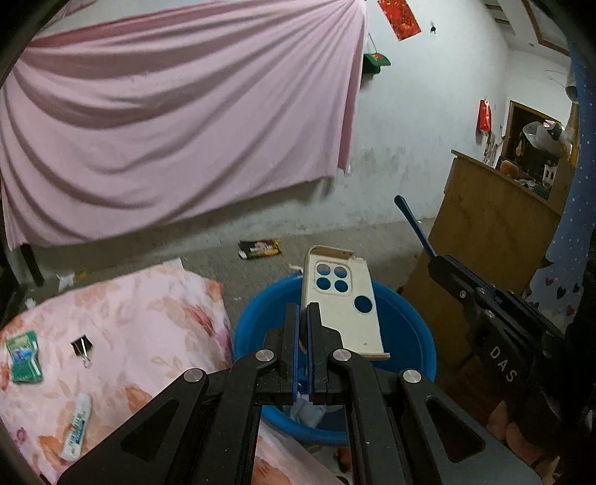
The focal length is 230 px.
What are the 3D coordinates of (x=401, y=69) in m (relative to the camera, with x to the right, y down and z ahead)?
(0.647, -1.151, 0.999)

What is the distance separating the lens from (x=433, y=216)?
2.03 meters

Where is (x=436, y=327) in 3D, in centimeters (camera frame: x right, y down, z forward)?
(50.4, 27.7, 70.1)

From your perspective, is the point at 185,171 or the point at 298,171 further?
the point at 298,171

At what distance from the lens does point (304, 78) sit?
0.81 metres

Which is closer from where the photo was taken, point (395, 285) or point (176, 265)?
point (176, 265)

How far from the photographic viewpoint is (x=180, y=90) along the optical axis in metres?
0.63

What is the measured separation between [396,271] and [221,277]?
93.7 centimetres

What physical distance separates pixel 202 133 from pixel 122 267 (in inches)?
29.97

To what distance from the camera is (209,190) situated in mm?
899

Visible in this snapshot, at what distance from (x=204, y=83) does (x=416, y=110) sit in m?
1.36

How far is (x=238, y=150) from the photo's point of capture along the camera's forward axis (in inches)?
34.02

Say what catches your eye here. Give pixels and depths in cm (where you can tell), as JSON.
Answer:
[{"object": "dark snack wrapper", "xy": [259, 248], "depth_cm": 120.2}, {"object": "floral bedspread", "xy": [149, 317], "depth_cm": 20.1}, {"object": "handle", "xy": [412, 220]}, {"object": "blue basin", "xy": [410, 325], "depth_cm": 30.7}, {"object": "small tube", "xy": [76, 427]}, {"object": "wooden cabinet", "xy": [484, 243], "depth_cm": 51.9}]

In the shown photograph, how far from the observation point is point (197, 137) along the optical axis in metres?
0.77

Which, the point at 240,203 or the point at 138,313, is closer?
the point at 138,313

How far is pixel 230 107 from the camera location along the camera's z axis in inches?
30.42

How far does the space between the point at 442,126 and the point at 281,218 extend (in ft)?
5.10

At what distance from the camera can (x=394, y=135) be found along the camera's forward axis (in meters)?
1.28
